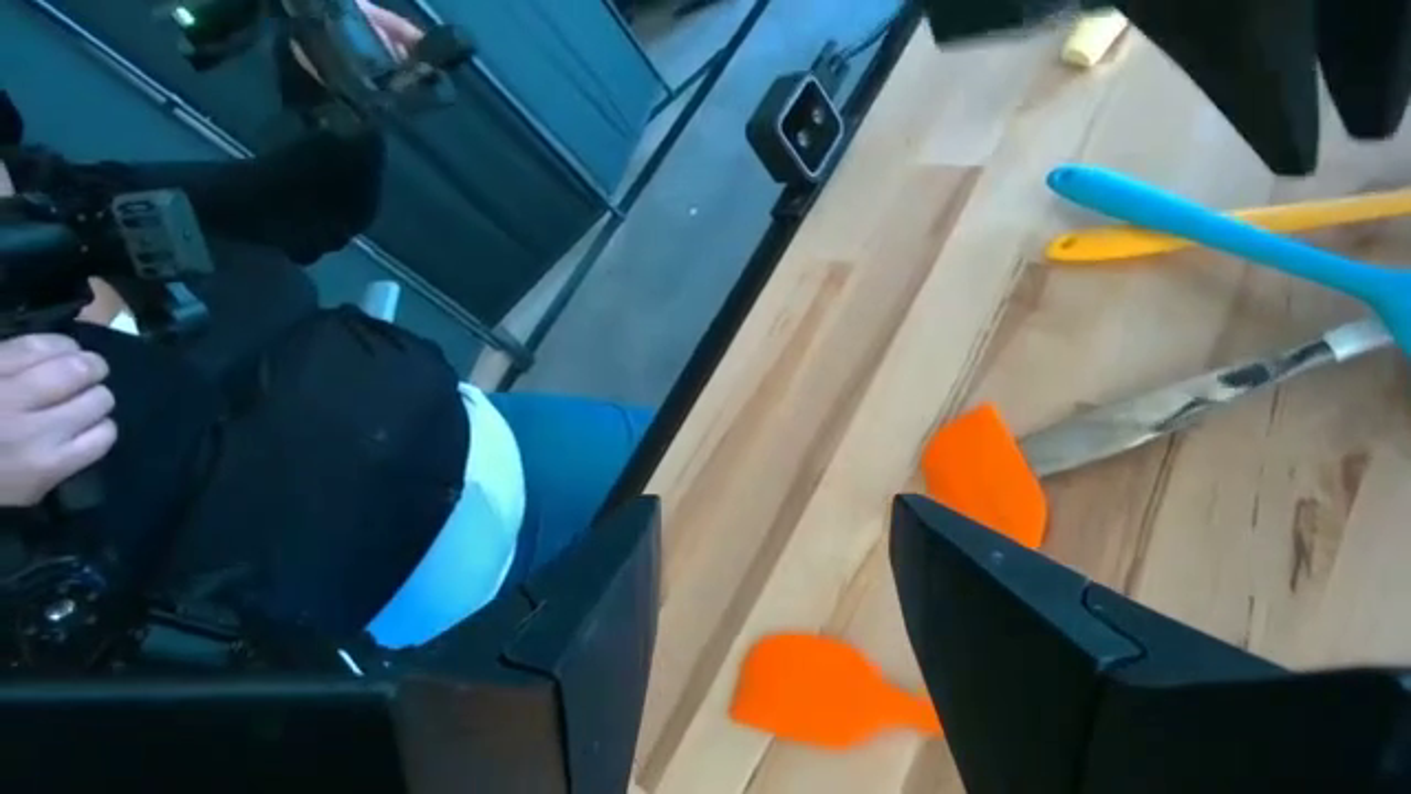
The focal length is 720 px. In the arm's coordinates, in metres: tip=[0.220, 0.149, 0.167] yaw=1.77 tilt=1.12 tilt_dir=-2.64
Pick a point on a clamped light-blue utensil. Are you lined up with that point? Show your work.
Clamped light-blue utensil: pixel (1090, 186)
Spot straight below the gripper: (1044, 750)
Offset right in the picture: about 0.082 m
Offset up in the picture: about 0.212 m
Picture right, in the arm's axes = (cos(yaw), sin(yaw)) = (cos(1.77), sin(1.77)) = (-0.198, 0.980)
Picture up, in the arm's axes = (-sin(yaw), cos(yaw)) = (-0.980, -0.198)
Move = offset right * picture right + offset up * picture up = 0.082 * (-0.198, 0.980) + 0.212 * (-0.980, -0.198) = (-0.224, 0.038) m
Target = tip + move = (0.220, 0.149) + (-0.224, 0.038) = (-0.004, 0.187) m
Distance to move = sqrt((-0.224)^2 + 0.038^2) = 0.227 m
Lined up (within 0.02 m)? 0.227 >= 0.02, so no
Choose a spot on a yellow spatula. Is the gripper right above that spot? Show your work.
Yellow spatula: pixel (1105, 243)
Spot straight below the gripper: (1044, 750)
Offset right in the picture: about 0.078 m
Offset up in the picture: about 0.186 m
Picture right, in the arm's axes = (cos(yaw), sin(yaw)) = (cos(1.77), sin(1.77)) = (-0.198, 0.980)
Picture up, in the arm's axes = (-sin(yaw), cos(yaw)) = (-0.980, -0.198)
Move = offset right * picture right + offset up * picture up = 0.078 * (-0.198, 0.980) + 0.186 * (-0.980, -0.198) = (-0.198, 0.040) m
Target = tip + move = (0.220, 0.149) + (-0.198, 0.040) = (0.022, 0.189) m
Distance to move = sqrt((-0.198)^2 + 0.040^2) = 0.202 m
Lined up (within 0.02 m)? 0.202 >= 0.02, so no
